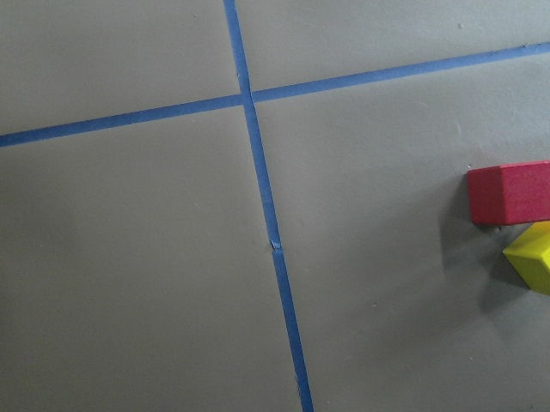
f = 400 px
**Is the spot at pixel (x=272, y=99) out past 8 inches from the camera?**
yep

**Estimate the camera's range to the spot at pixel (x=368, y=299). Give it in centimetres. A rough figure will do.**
Looks like 36 centimetres.

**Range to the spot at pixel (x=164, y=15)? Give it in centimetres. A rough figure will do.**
It's about 35 centimetres away.

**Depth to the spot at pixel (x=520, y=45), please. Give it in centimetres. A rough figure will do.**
It's 37 centimetres away.

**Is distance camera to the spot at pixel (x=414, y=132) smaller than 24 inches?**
yep

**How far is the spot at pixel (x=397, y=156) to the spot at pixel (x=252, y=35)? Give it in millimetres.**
~168 millimetres

